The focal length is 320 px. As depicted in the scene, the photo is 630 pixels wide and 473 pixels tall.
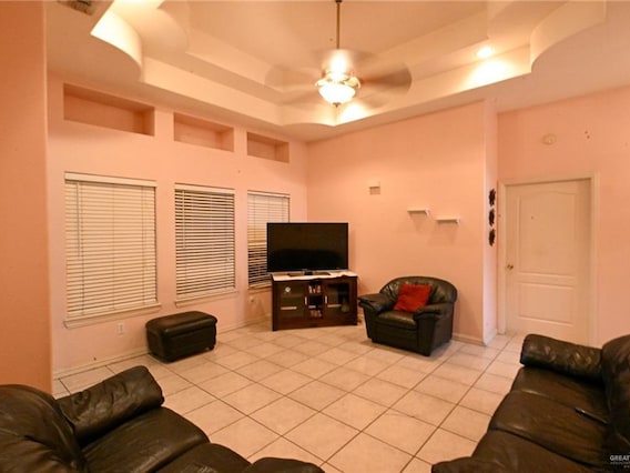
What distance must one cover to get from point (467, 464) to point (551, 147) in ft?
14.4

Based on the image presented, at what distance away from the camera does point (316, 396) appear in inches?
115

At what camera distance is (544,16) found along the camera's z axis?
2.87m

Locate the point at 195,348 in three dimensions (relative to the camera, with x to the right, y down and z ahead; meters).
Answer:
(-1.44, 1.35, 3.87)

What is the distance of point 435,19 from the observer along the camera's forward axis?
333 cm

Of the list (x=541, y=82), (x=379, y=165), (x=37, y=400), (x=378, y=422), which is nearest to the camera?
(x=37, y=400)

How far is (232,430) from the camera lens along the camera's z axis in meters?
2.47

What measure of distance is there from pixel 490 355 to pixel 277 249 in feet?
10.6

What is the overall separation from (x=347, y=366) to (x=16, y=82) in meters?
3.60

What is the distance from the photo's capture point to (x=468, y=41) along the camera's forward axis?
3.36 m

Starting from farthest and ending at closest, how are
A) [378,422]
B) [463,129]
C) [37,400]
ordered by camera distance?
[463,129]
[378,422]
[37,400]

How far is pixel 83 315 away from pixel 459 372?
4.15 metres

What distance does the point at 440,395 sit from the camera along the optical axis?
2.93m

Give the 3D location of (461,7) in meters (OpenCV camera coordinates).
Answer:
(1.45, -2.26, 3.13)

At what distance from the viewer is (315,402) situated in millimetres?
2840

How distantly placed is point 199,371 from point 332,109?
4.16 m

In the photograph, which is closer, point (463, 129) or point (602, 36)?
point (602, 36)

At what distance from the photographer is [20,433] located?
1167mm

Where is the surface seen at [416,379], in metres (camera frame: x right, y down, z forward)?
(1.04, 1.46, 3.26)

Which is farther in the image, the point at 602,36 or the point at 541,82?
the point at 541,82

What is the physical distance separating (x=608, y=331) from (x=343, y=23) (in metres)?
4.73

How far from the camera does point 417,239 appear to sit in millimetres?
4714

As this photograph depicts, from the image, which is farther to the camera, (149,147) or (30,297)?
(149,147)
